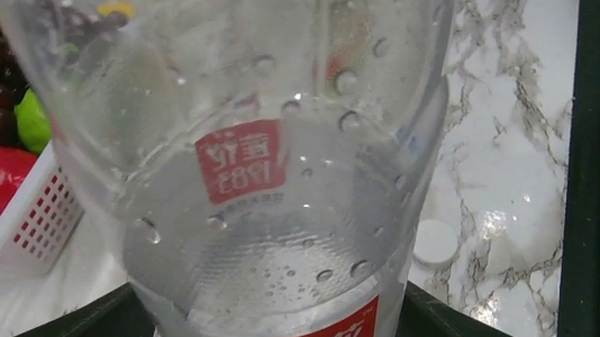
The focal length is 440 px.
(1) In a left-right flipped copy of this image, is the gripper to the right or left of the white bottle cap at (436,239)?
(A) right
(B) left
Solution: (A) right
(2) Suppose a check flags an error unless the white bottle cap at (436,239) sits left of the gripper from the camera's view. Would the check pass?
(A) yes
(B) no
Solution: (B) no
